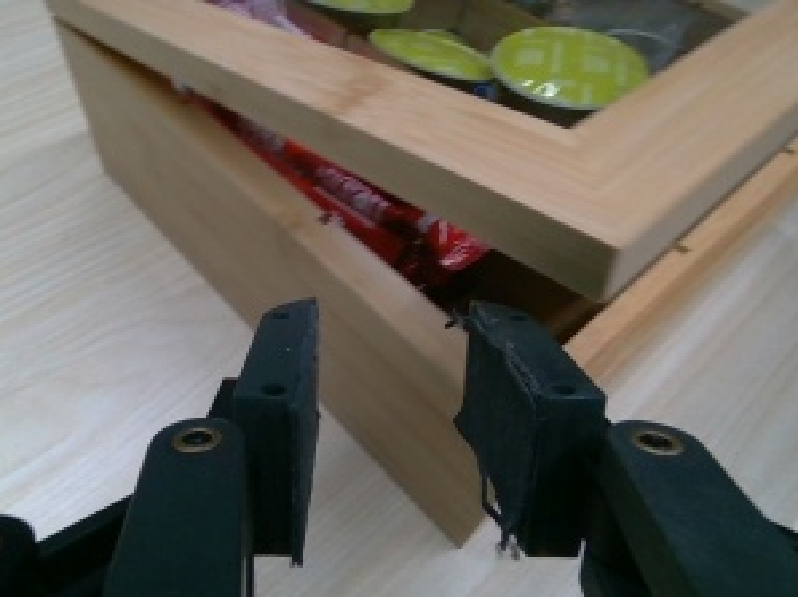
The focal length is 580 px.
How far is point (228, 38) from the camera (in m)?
0.164
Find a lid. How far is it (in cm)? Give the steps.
Location: (569, 68)
Edge pixels: (494, 68), (646, 68)
Apparent size = 646 - 494 = 152 px
Real size: about 5.3 cm
Depth = focal length * real size / apparent size = 580 * 5.3 / 152 = 20.2 cm
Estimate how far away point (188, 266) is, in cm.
24.5
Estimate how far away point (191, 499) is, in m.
0.061
